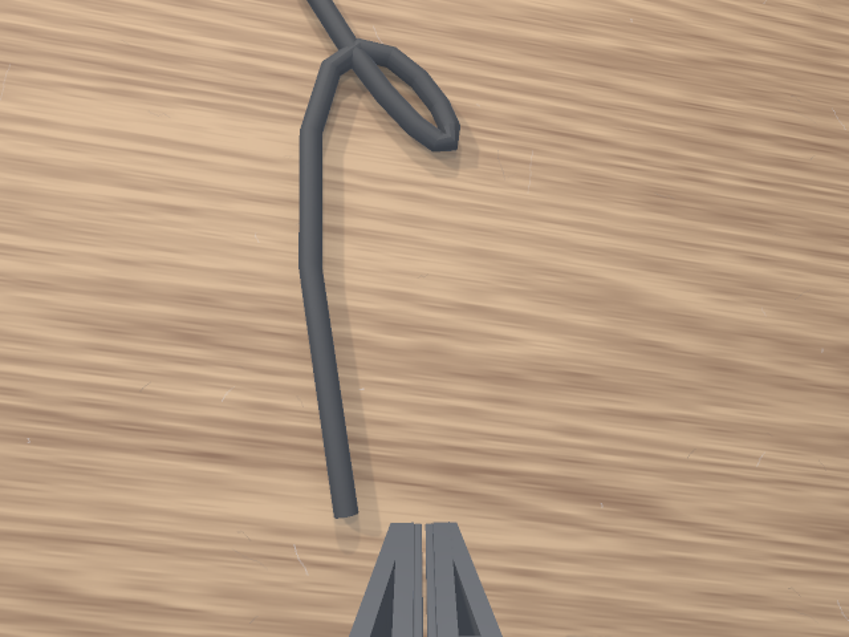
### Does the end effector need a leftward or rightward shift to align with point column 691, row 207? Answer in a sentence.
Point column 691, row 207 is positioned to the gripper's right.

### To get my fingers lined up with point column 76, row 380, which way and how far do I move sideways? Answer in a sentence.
The horizontal offset in the image from the tool tip to point column 76, row 380 is 3.6 inches to the left.

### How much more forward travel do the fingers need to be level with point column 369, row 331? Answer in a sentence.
The forward distance from the fingertips along the approach axis to point column 369, row 331 is 2.2 inches.

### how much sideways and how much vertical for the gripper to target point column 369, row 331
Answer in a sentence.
The sideways and vertical offset from the gripper's axis to point column 369, row 331 is 0.6 inches to the left and 1.0 inches up.

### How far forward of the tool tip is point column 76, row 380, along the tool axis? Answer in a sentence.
Along the tool axis, point column 76, row 380 sits beyond the tool tip by 1.7 inches.

